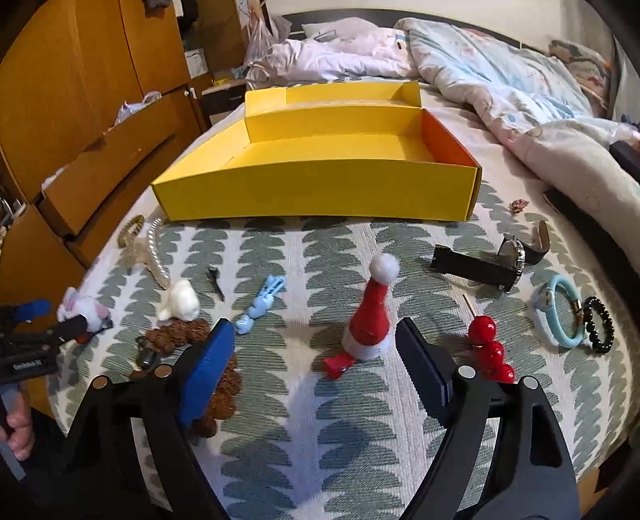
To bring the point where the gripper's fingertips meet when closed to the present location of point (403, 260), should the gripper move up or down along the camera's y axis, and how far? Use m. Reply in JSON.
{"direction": "up", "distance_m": 0.034}

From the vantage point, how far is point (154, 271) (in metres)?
0.218

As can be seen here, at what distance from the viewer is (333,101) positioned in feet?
1.779

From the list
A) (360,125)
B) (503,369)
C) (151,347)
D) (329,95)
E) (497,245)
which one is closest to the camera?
(503,369)

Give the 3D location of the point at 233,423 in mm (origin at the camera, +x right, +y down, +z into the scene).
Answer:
(-54, 107, 128)

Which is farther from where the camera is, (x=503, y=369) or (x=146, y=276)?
(x=146, y=276)

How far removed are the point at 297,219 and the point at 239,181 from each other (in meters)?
0.071

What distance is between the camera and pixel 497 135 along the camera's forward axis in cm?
33.0

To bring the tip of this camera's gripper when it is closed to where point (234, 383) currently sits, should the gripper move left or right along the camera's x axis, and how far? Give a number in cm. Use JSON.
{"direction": "left", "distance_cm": 5.4}

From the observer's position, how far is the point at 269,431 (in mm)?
124

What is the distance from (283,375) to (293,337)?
28mm

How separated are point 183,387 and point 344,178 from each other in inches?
6.92

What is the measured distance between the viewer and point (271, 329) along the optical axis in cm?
17.5

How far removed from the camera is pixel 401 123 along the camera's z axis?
0.351m

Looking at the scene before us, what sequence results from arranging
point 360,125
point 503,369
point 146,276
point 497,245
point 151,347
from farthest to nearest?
point 360,125
point 146,276
point 497,245
point 151,347
point 503,369

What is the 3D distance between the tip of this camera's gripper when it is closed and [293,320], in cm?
5.2

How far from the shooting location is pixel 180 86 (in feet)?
3.691

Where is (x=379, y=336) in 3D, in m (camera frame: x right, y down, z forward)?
(0.035, 0.044, 0.130)

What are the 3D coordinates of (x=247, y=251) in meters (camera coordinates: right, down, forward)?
(-0.065, -0.005, 0.232)

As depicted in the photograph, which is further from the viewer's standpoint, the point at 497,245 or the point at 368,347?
the point at 497,245

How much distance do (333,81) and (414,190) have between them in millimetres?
807

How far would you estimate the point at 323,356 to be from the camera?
0.155 meters

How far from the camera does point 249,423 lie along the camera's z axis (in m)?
0.128

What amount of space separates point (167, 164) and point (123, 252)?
1.060 metres

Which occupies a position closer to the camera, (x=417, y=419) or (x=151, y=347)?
(x=417, y=419)

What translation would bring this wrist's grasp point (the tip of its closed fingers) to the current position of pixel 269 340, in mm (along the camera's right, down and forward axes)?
(-34, 23, 40)

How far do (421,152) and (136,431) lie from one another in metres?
0.437
